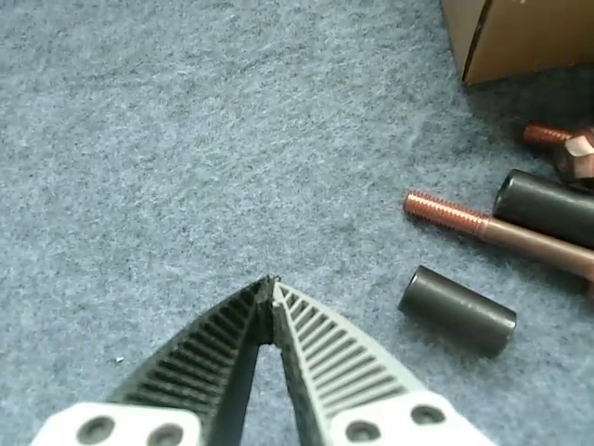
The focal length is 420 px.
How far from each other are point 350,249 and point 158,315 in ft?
0.278

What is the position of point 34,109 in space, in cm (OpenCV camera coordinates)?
(-13.5, -5.9, 21.7)

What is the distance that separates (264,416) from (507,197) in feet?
0.387

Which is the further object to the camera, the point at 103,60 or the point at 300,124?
the point at 103,60

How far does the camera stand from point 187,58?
0.203 meters

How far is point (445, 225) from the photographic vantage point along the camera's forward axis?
155 mm

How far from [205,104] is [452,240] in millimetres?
124

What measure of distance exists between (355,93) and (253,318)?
0.111 meters

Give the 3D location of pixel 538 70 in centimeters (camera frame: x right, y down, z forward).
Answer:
(9.5, -5.9, 16.4)

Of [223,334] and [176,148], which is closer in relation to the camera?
[223,334]

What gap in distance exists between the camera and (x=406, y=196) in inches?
6.48

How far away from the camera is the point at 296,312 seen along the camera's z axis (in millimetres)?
114

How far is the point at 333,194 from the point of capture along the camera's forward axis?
6.74 inches

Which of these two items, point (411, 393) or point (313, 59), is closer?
point (411, 393)

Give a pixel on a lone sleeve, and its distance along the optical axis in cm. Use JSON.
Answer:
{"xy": [458, 309], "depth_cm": 13.7}

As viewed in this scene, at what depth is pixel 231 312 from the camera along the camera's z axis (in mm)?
112

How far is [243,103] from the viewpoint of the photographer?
0.624 ft

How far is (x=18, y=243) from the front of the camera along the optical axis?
0.200 metres
